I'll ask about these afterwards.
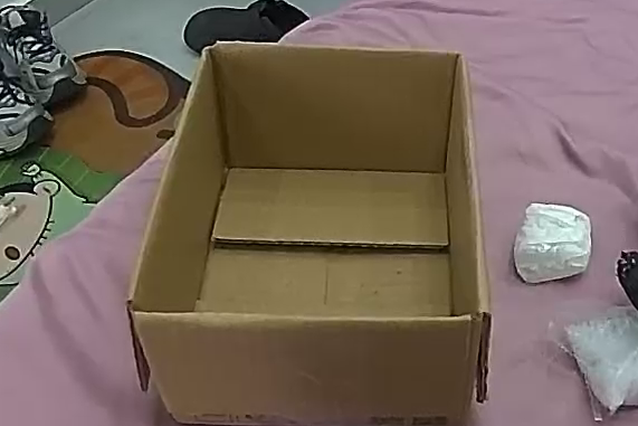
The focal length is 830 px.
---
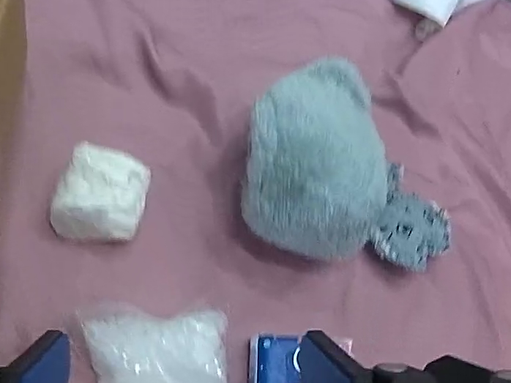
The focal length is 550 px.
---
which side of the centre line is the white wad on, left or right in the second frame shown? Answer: Left.
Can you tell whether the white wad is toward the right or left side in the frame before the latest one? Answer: Right.
